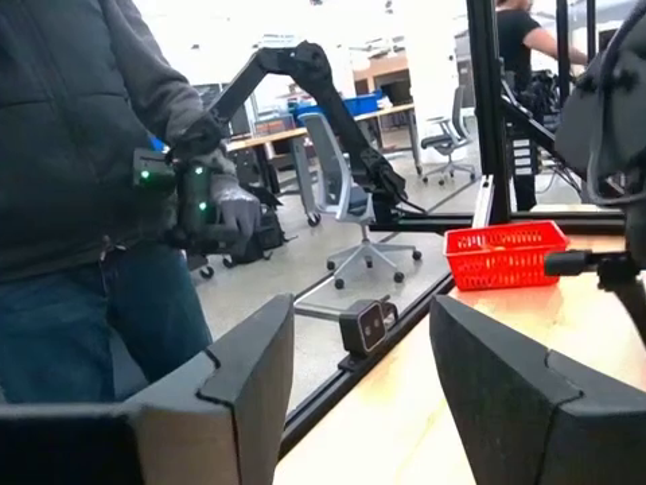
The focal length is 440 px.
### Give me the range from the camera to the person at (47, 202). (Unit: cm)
~51.3 cm

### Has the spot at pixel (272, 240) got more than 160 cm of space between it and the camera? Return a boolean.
True

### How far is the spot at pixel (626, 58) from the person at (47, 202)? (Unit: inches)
~22.7 in

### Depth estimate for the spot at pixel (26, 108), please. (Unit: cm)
~48.9 cm

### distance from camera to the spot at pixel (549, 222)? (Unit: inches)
~24.1 in

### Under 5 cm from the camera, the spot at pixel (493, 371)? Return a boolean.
False

